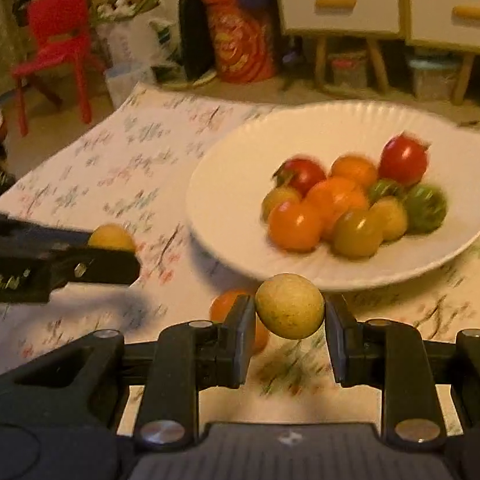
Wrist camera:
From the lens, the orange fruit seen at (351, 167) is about 0.30 metres away.
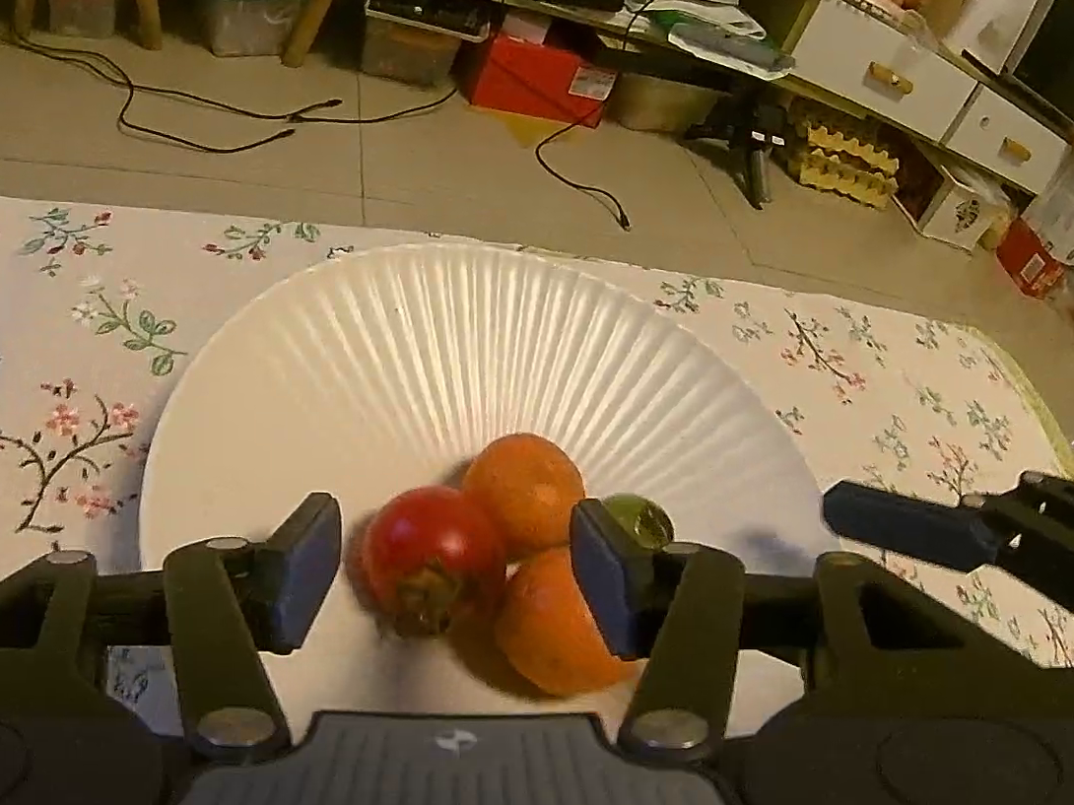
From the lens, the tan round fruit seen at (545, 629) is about 0.17 metres away.
